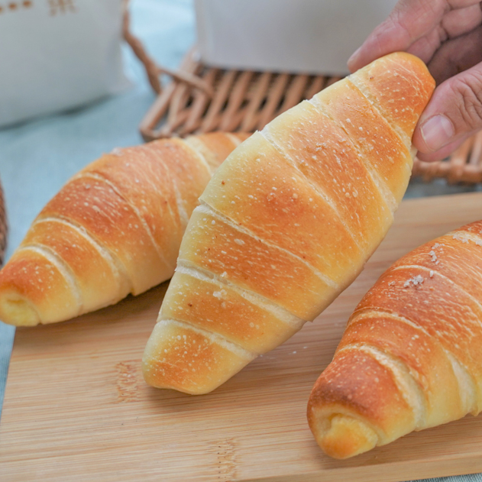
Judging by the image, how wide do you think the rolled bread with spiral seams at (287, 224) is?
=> 6.2 centimetres
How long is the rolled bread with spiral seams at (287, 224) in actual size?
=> 15.0 centimetres
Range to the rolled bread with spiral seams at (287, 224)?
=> 31.8 centimetres
